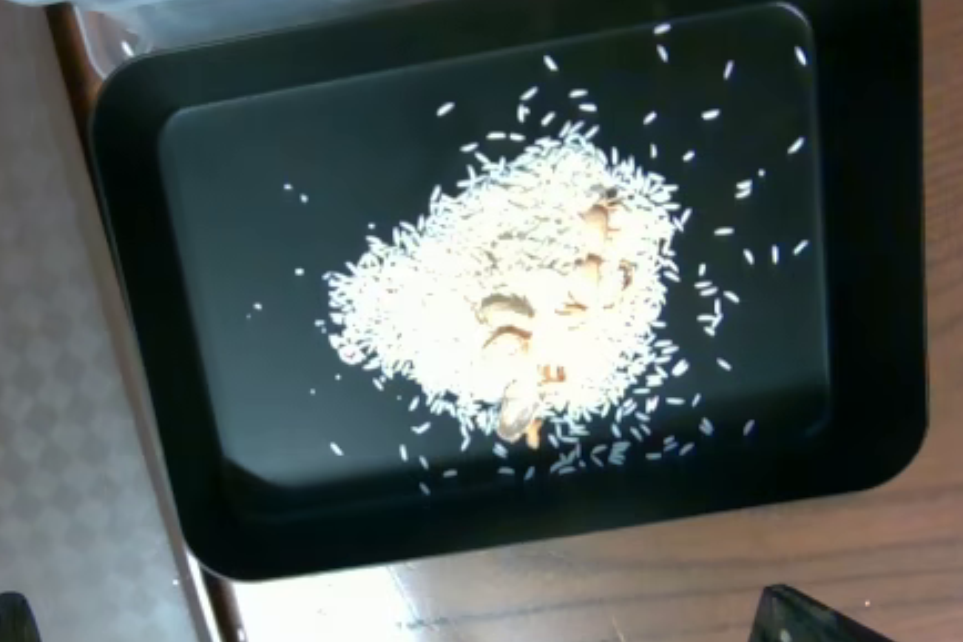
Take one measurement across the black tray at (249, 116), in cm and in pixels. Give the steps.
Physical size ~ 28.0 cm
Opposite edges: (137, 321), (923, 206)
Apparent size = sqrt((923 - 137)**2 + (321 - 206)**2) = 794 px
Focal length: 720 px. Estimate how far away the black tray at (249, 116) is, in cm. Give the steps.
Depth = focal length * physical size / apparent size = 720 * 28.0 / 794 = 25.4 cm
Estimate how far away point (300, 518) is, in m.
0.305
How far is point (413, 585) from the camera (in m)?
0.314
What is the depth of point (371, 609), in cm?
31.7
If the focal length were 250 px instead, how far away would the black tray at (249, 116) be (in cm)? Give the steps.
Depth = focal length * physical size / apparent size = 250 * 28.0 / 794 = 8.8 cm
